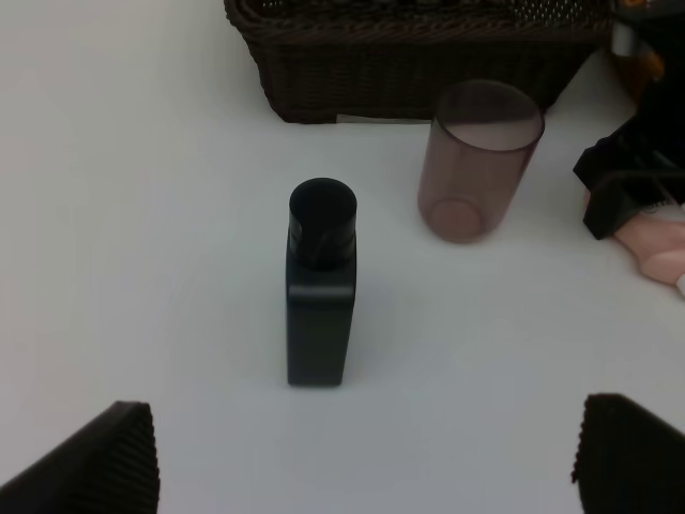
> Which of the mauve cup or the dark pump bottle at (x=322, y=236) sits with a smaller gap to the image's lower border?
The dark pump bottle
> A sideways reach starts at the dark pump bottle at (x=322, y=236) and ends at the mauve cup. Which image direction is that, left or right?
Right
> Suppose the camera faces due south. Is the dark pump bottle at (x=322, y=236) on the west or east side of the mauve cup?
East
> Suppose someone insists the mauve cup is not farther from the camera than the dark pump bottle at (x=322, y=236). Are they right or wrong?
Wrong
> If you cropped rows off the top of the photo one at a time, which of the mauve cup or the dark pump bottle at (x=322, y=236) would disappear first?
The mauve cup
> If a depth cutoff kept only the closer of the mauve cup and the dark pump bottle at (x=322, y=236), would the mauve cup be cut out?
Yes
